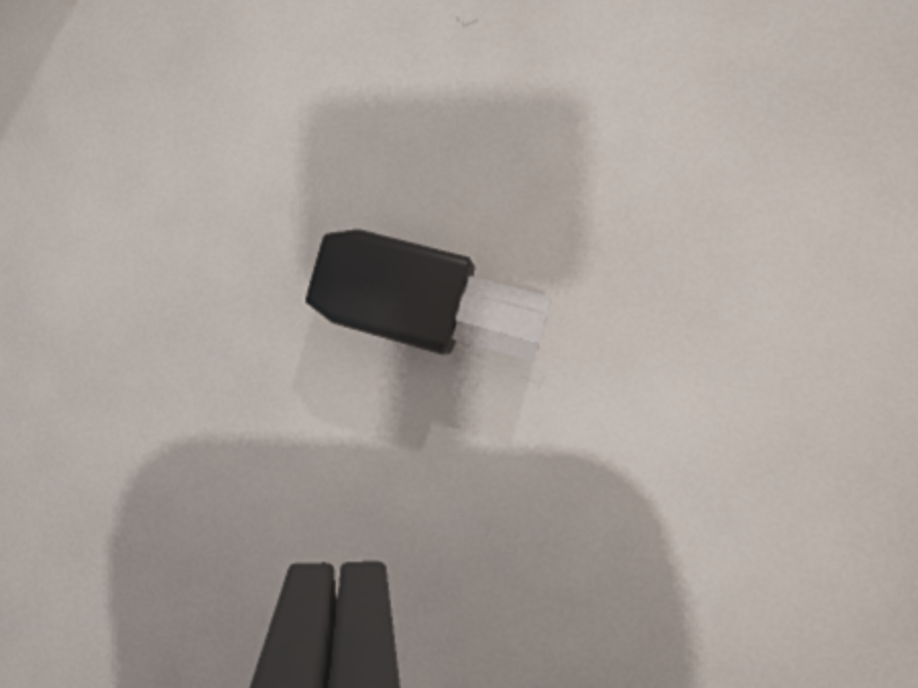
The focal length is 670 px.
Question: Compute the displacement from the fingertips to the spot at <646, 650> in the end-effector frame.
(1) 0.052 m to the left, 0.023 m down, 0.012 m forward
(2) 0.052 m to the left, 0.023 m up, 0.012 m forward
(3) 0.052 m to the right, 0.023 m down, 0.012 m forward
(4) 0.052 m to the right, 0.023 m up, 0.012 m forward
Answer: 3

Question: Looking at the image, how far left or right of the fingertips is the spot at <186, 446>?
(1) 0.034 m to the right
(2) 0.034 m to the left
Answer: 2

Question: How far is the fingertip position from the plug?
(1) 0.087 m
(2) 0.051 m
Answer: 2

